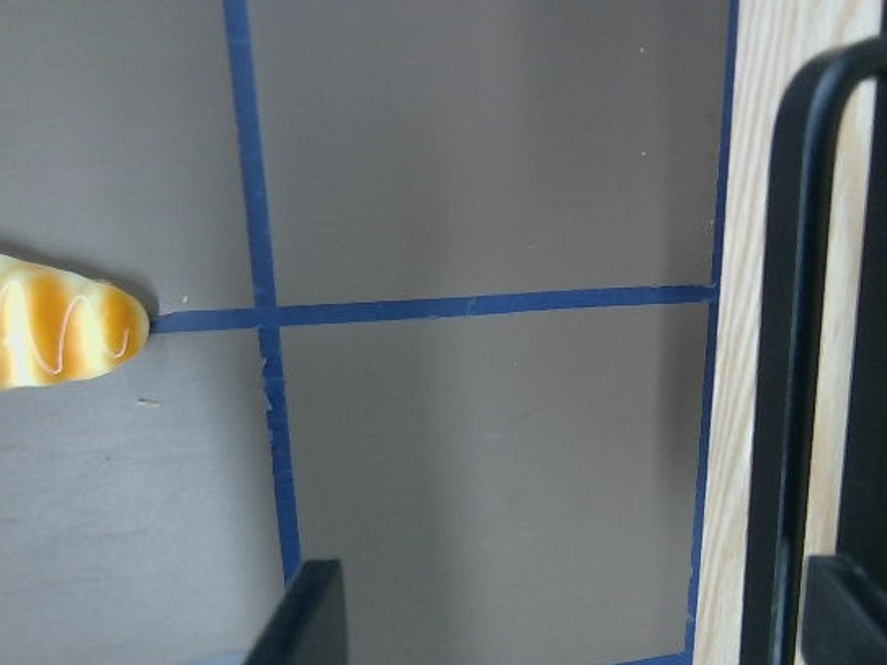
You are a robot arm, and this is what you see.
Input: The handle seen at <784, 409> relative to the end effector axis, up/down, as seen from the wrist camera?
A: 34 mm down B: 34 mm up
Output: B
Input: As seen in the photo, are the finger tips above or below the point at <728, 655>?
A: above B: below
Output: A
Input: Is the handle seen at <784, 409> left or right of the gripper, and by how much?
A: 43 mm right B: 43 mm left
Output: A
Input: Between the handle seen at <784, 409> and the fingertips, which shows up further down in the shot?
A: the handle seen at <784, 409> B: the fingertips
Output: B
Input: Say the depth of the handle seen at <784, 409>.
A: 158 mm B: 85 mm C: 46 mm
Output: A
